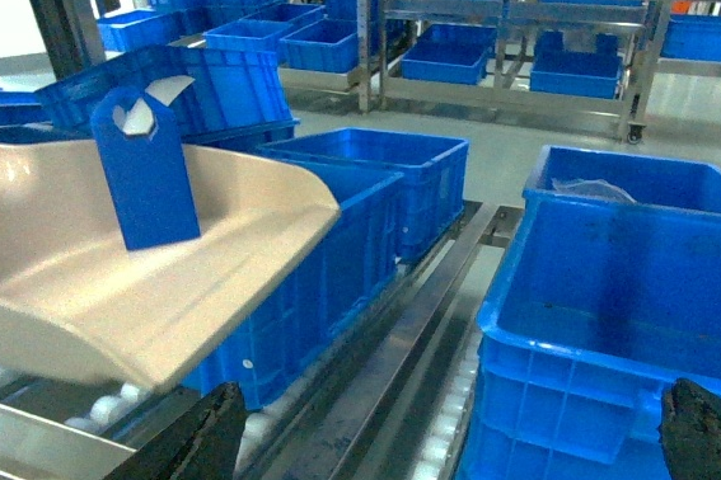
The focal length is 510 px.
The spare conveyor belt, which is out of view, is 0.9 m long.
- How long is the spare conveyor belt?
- The spare conveyor belt is 0.9 m long.
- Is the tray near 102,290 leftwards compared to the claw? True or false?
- True.
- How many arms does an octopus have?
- An octopus has eight arms.
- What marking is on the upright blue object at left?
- A pale, rounded patch near its top
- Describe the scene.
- Many blue plastic bins sit on rollers and metal racks in what looks like a storage or sorting area. On the left, a curved cream-colored surface holds an upright blue box-like object. Dark gripper parts show at the bottom edge of the photo.
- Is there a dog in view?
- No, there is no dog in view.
